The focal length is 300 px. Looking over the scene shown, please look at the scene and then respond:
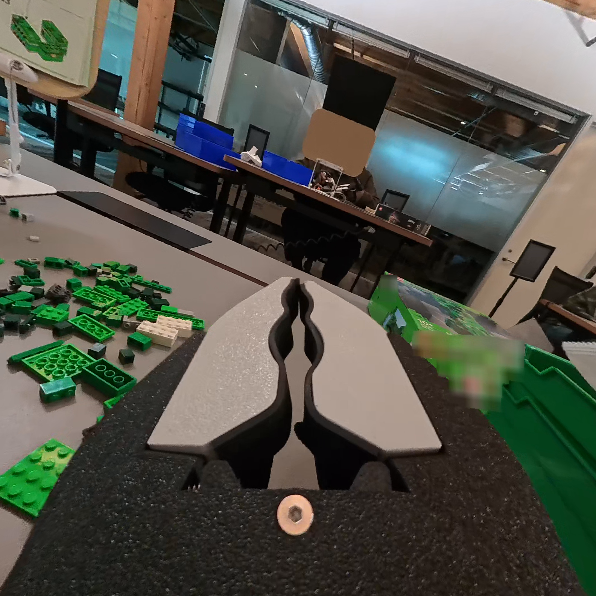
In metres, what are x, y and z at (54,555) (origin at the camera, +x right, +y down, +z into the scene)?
(-0.038, 0.041, 0.046)

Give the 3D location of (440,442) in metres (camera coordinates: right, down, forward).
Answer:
(0.030, 0.031, 0.063)

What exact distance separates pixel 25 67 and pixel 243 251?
38.9 centimetres

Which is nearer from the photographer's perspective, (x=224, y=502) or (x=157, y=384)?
(x=224, y=502)

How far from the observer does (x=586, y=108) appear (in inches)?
120.64

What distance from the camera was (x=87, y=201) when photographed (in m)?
0.542

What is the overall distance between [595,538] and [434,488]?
0.166 meters

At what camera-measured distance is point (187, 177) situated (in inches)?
69.86

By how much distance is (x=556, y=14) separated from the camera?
289.8 cm

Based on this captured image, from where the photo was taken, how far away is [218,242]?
0.615 meters

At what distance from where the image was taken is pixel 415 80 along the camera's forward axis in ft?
10.920

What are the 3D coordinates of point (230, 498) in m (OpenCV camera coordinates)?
(-0.011, 0.034, 0.050)

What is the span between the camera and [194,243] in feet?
1.813

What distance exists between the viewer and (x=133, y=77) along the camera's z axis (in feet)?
8.097

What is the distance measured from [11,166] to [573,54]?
14.705ft

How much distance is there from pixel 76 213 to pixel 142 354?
356 millimetres

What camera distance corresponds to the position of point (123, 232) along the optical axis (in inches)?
18.79

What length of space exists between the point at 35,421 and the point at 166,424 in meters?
0.169

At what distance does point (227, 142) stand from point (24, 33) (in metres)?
1.738
